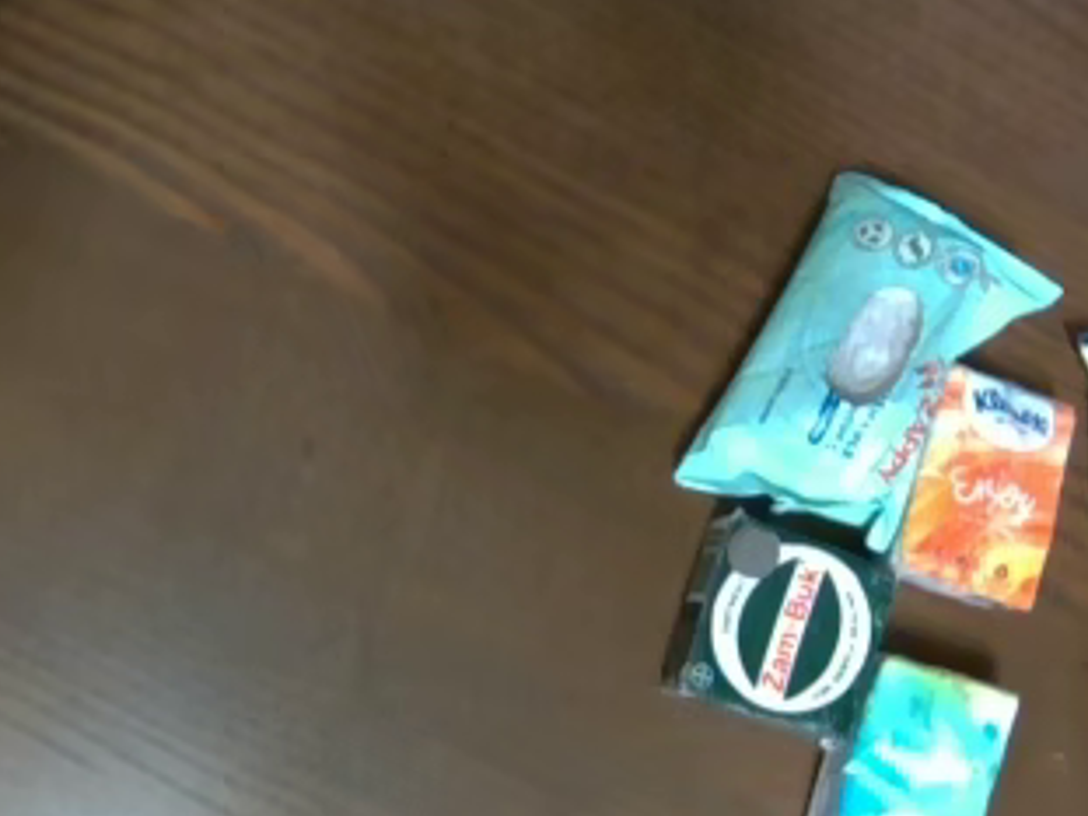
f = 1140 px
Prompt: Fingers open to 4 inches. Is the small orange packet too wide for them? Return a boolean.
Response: false

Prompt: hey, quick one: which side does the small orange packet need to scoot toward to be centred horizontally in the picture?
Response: left

